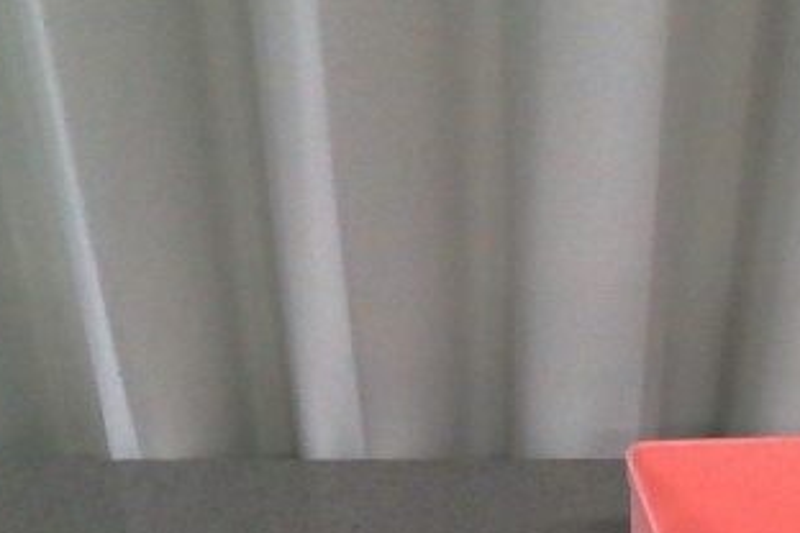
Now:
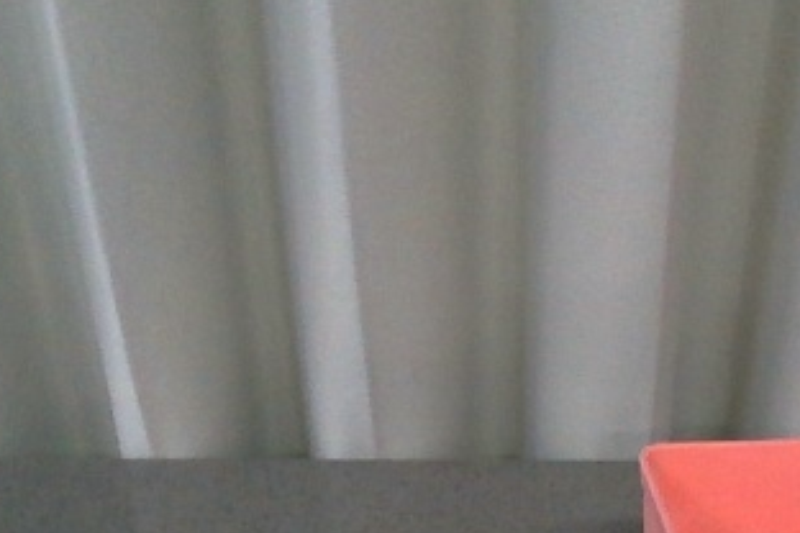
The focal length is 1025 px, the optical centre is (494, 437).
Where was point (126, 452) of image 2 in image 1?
[117, 453]
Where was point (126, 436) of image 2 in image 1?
[116, 438]
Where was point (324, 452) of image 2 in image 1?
[314, 452]
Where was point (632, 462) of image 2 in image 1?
[619, 460]
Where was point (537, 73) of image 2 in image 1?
[524, 72]
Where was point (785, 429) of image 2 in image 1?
[772, 426]
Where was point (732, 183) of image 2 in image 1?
[718, 182]
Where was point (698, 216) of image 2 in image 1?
[685, 215]
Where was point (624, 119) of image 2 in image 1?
[610, 118]
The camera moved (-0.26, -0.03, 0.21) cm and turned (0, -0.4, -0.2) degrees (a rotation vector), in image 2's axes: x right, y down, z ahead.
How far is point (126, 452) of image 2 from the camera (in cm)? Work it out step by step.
Match in image 1: (117, 453)
Lens distortion: small
Corrected for the turn = (117, 453) rotated by (0, 0.4, 0.2) degrees = (125, 452)
Parallax in x = 125 - 126 = -1 px, too small to triangulate
Depth by eye: about 72.3 cm
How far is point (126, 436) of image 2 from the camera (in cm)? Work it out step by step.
Match in image 1: (116, 438)
Lens distortion: small
Corrected for the turn = (116, 438) rotated by (0, 0.4, 0.2) degrees = (124, 437)
Parallax in x = 124 - 126 = -2 px, too small to triangulate
Depth by eye: about 71.5 cm
